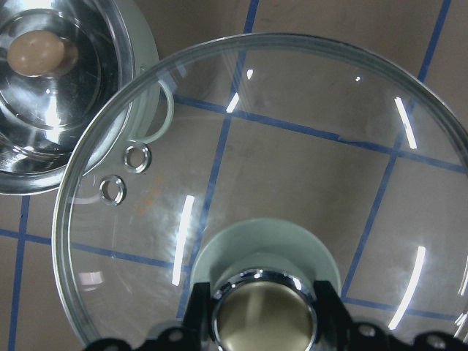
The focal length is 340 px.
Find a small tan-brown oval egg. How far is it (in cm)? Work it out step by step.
Position in the image: (36, 53)
Edge pixels: (36, 31), (36, 75)
Size in the image = 75 - 31 = 44 px
Real size: about 4.6 cm
Distance from the camera = focal length * real size / size in the image = 340 * 4.6 / 44 = 35.5 cm
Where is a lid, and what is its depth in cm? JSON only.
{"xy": [291, 153], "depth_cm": 46.0}
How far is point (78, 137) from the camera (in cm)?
40.2
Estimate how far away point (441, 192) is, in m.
0.48
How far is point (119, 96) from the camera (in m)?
0.17
